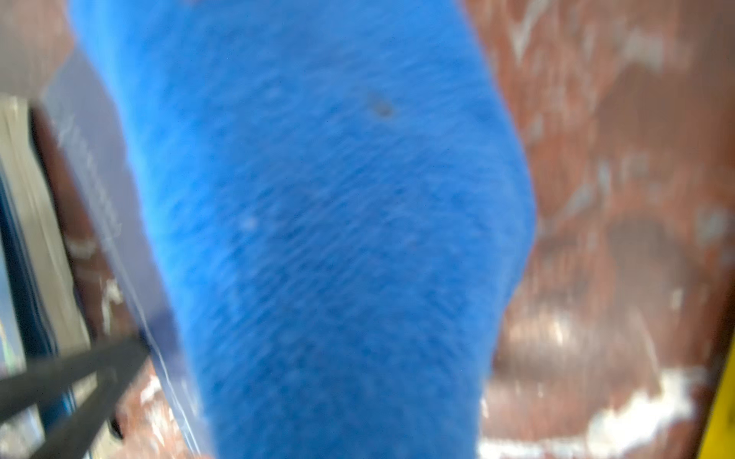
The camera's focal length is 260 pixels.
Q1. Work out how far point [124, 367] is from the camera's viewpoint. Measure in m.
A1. 0.131 m

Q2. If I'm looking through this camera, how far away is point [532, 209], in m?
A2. 0.080 m

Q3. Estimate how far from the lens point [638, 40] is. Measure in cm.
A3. 6.6 cm

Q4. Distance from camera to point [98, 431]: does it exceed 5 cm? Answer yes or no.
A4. Yes

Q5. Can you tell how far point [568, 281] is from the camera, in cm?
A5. 8.2 cm

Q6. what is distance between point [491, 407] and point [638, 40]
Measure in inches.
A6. 4.5 in

